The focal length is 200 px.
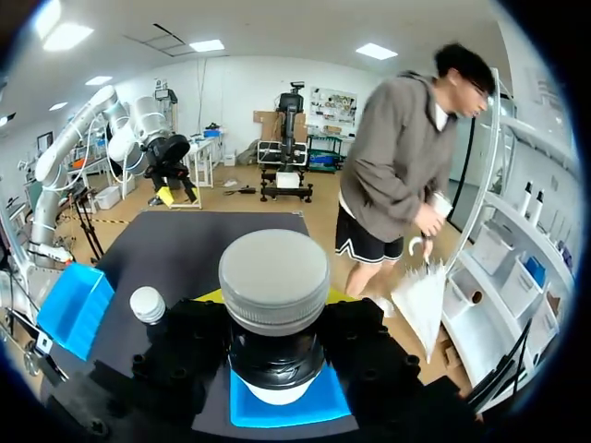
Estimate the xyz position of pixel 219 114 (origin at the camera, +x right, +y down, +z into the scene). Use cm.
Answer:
(-139.3, -215.7, 359.7)

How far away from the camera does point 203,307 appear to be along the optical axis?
0.258 feet

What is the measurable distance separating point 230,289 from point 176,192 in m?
3.08

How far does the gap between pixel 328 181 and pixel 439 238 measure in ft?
6.92

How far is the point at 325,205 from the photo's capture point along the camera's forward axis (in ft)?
8.53

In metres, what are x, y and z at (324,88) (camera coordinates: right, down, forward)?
(0.869, -2.804, 3.551)

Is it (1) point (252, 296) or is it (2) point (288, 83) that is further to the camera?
(2) point (288, 83)

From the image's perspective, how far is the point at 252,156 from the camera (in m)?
3.91

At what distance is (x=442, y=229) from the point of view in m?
2.19

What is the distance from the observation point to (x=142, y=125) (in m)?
0.37

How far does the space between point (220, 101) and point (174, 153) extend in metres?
3.97

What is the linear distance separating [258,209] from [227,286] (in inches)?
91.90

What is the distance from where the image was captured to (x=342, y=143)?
13.330ft

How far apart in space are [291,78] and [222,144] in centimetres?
207.1

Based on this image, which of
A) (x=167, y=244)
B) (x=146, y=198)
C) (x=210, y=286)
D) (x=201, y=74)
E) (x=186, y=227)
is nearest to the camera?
(x=210, y=286)

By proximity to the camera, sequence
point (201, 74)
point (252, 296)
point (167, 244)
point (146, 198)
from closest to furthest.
point (252, 296)
point (167, 244)
point (146, 198)
point (201, 74)

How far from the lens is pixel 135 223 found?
1.934ft

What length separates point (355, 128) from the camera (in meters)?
4.05

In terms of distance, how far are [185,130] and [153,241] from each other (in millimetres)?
4099

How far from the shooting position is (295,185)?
254.7 cm

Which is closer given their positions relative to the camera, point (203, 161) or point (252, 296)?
point (252, 296)

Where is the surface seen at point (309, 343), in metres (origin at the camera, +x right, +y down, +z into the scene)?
(0.012, 0.063, 0.081)

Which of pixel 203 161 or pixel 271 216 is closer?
pixel 271 216
